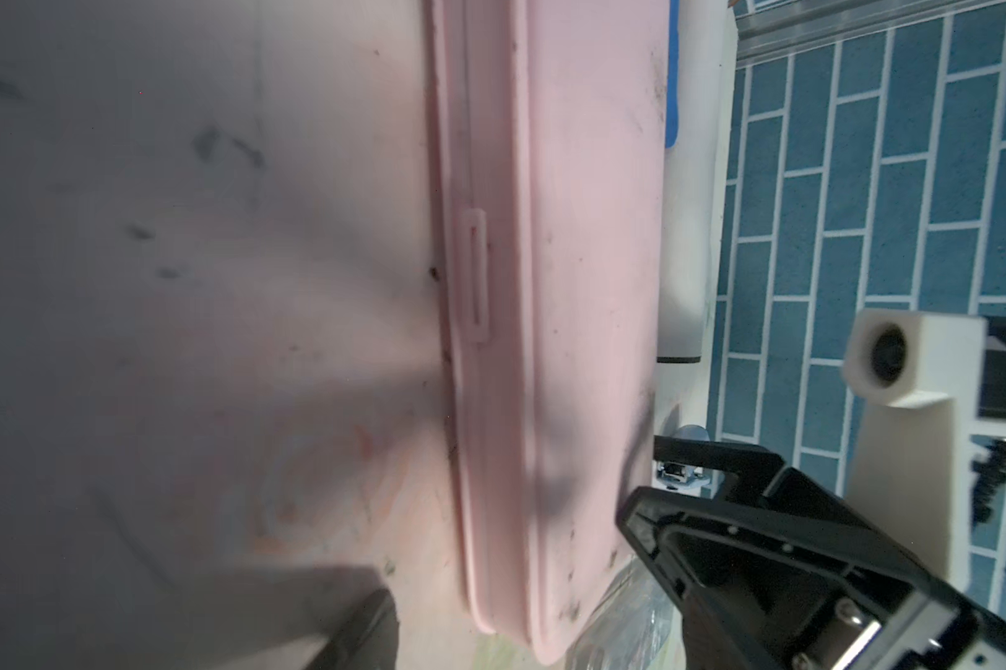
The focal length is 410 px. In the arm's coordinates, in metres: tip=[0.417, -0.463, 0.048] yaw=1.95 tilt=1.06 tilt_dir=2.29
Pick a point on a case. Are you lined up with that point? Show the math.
Case: at (568, 283)
Spot straight below the gripper: (434, 561)
Error right in the image ≈ 0.019 m
Error up in the image ≈ 0.067 m
Image right, in the arm's axes = (cos(yaw), sin(yaw)) = (cos(1.95), sin(1.95)) = (-0.370, 0.929)
Image up, in the arm's axes = (-sin(yaw), cos(yaw)) = (-0.929, -0.370)
Move = error right · image right + error up · image up = 0.019 · (-0.370, 0.929) + 0.067 · (-0.929, -0.370) = (-0.069, -0.007) m
New position = tip + move = (0.417, -0.463) + (-0.069, -0.007) = (0.348, -0.470) m
Length of the move = √((-0.069)² + (-0.007)²) = 0.069 m
Lined up (within 0.02 m)? 0.069 ≥ 0.02, so no
